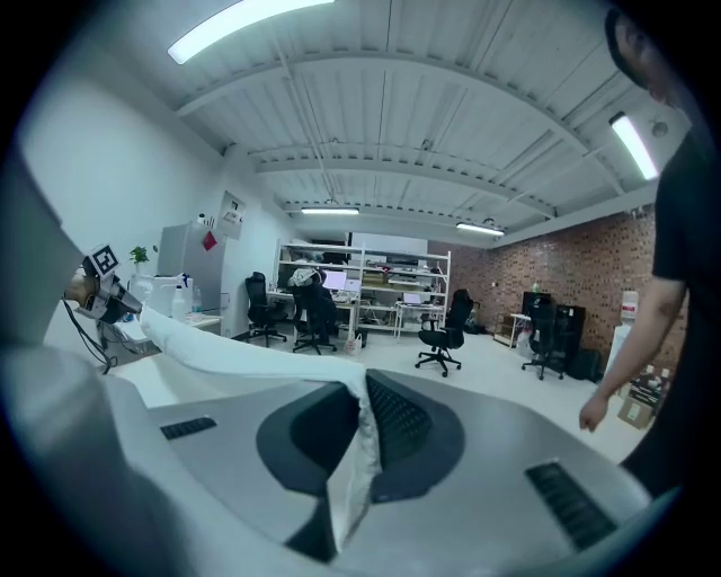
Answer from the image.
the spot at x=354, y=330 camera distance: 283.0 centimeters
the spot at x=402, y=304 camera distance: 316.8 centimeters
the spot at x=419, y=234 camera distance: 400.4 centimeters
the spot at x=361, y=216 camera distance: 394.9 centimeters
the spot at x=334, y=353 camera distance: 234.8 centimeters
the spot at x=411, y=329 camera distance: 348.6 centimeters
